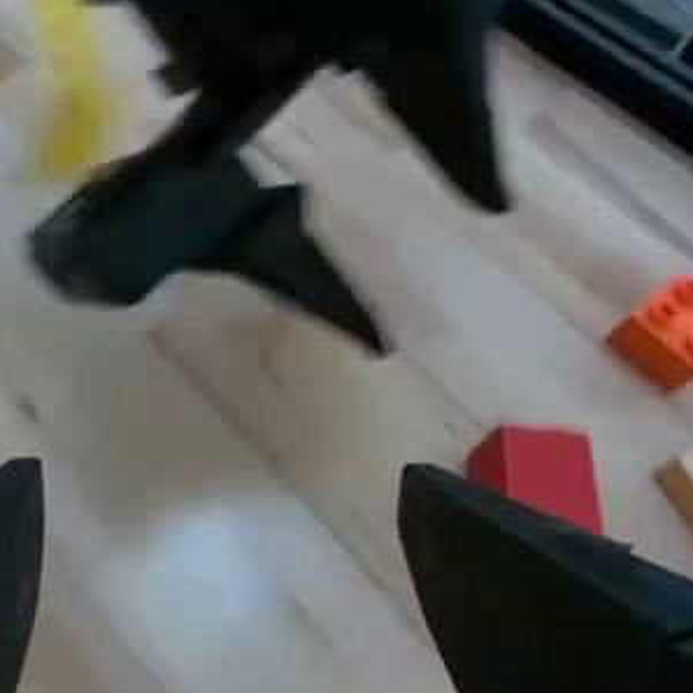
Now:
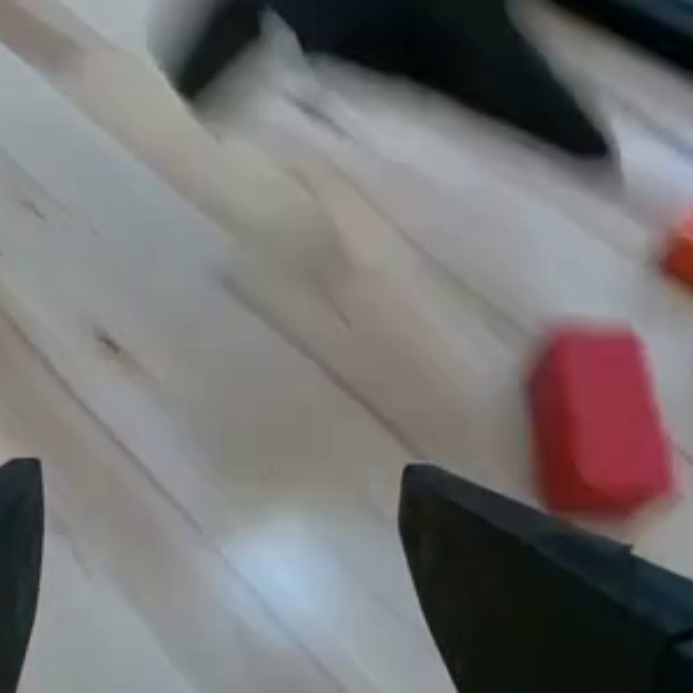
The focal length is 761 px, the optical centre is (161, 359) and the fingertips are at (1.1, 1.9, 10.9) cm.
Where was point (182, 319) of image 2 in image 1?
[104, 380]
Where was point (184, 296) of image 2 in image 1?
[108, 351]
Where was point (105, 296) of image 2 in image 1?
[23, 352]
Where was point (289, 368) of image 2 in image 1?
[212, 439]
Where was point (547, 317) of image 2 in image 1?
[488, 391]
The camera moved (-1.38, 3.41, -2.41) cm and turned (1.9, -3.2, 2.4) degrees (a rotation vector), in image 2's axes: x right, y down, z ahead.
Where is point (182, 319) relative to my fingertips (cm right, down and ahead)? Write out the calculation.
Match in image 1: (104, 380)
Lens distortion: small
Without the rotation = (104, 380) rotated by (-1.9, 3.2, -2.4) degrees = (148, 407)
Shift in y = 407 - 319 = 88 px
Pixels from centre = 407 - 359 = 48 px
Depth = (focal length * move down - pixels from centre * move ahead) / shift = (761 * 3.41 - 48 * (-2.41)) / 88 = (2595.01 - (-115.68)) / 88 = 2710.69 / 88 = 30.8 cm
Right of the camera = (x - centre x) * depth / focal length = (182 - 161) * 30.8 / 761 = 0.8 cm
Down from the camera = (y - centre y) * depth / focal length = (319 - 359) * 30.8 / 761 = -1.6 cm
From the fingertips = (right, down, depth) - fingertips = (0.8, -1.6, 30.8) - (1.1, 1.9, 10.9) = (-0.3, -3.5, 19.9) cm
Between the fingers? no
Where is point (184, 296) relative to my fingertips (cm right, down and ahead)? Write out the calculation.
Match in image 1: (108, 351)
Lens distortion: small
Without the rotation = (108, 351) rotated by (-1.9, 3.2, -2.4) degrees = (151, 378)
Shift in y = 378 - 296 = 82 px
Pixels from centre = 378 - 359 = 19 px
Depth = (focal length * move down - pixels from centre * move ahead) / shift = (761 * 3.41 - 19 * (-2.41)) / 82 = (2595.01 - (-45.79)) / 82 = 2640.8 / 82 = 32.2 cm
Right of the camera = (x - centre x) * depth / focal length = (184 - 161) * 32.2 / 761 = 1.0 cm
Down from the camera = (y - centre y) * depth / focal length = (296 - 359) * 32.2 / 761 = -2.7 cm
From the fingertips = (right, down, depth) - fingertips = (1.0, -2.7, 32.2) - (1.1, 1.9, 10.9) = (-0.1, -4.6, 21.3) cm
Between the fingers? no
